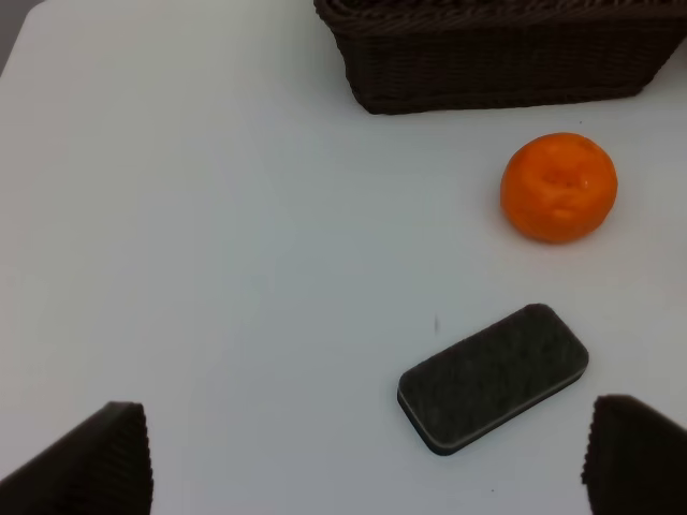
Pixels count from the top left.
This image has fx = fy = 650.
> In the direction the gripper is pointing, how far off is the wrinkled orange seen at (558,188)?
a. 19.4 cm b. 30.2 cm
b
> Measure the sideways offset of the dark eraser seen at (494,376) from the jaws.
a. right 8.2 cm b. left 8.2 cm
a
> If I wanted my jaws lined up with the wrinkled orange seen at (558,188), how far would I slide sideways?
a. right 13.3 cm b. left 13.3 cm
a
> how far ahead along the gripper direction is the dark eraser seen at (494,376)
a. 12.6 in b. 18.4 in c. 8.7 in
c
